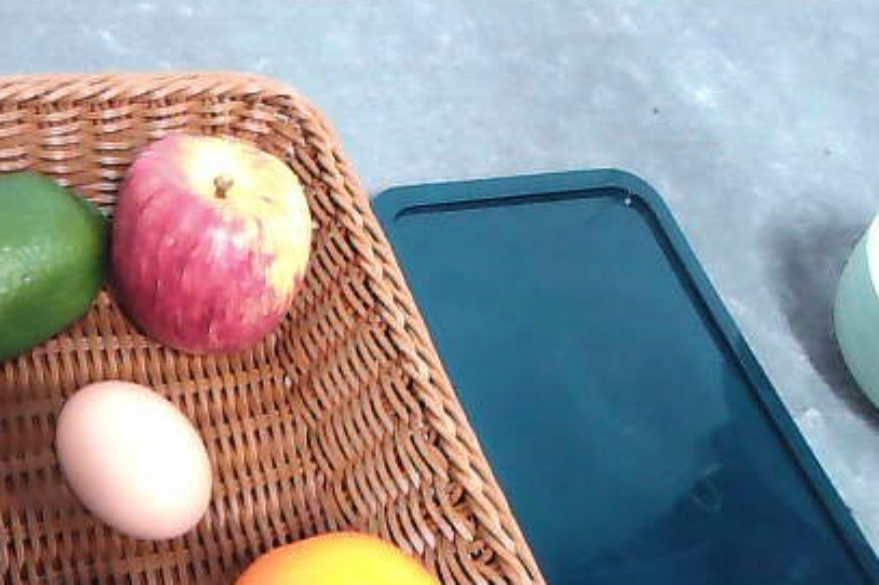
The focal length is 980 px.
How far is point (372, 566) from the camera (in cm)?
28.6
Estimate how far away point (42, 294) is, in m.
0.328
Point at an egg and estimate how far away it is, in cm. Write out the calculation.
Pixel: (134, 463)
Edges: (95, 382), (172, 536)
Span in pixels = √((172 - 95)² + (536 - 382)²) = 172 px
Real span ≈ 5.7 cm
Depth = focal length · real span / span in pixels = 980 · 5.7 / 172 = 32.5 cm
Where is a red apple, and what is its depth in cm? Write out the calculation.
Pixel: (212, 214)
Edges: (211, 137), (211, 350)
Span in pixels = 350 - 137 = 213 px
Real span ≈ 7.6 cm
Depth = focal length · real span / span in pixels = 980 · 7.6 / 213 = 35.0 cm
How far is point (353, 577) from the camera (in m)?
0.282
